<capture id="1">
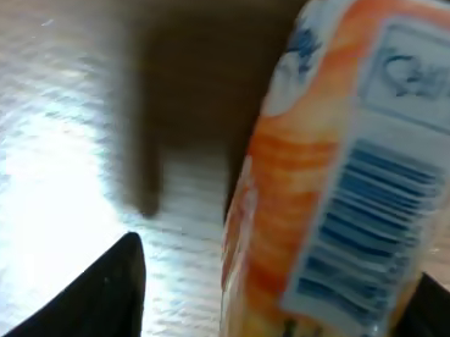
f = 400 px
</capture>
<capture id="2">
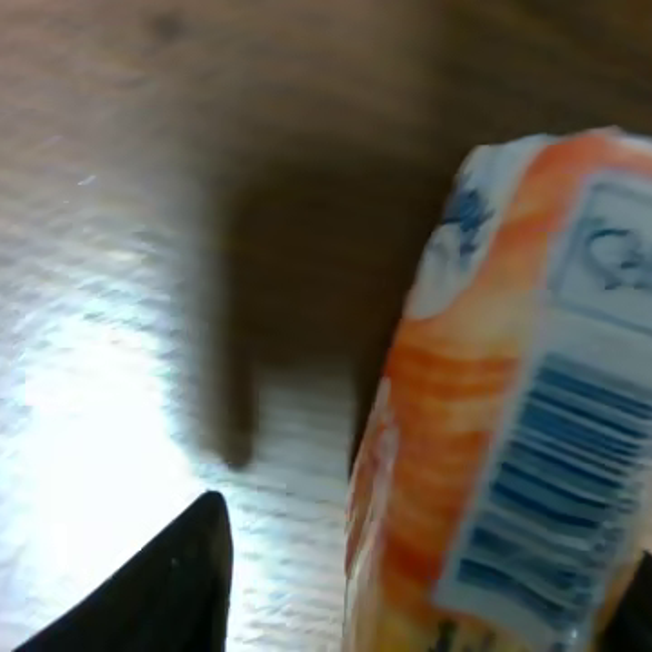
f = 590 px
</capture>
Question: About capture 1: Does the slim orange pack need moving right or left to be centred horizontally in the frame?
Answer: Left

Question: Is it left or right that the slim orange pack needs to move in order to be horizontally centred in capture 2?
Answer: Left

